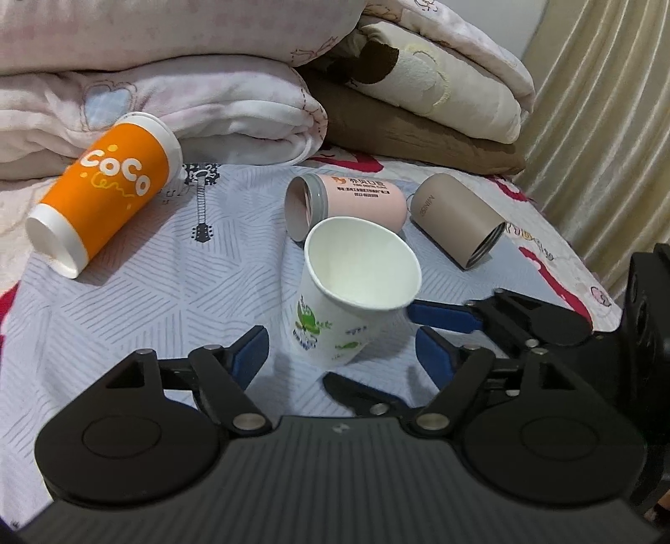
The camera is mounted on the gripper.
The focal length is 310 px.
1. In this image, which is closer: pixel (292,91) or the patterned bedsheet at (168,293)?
the patterned bedsheet at (168,293)
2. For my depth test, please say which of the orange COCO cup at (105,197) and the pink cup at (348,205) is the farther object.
the pink cup
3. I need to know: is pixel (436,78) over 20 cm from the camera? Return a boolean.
true
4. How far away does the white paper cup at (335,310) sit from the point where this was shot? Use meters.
0.150 m
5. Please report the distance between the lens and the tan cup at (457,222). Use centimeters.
32.6 cm
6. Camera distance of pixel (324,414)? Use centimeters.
17.5 cm
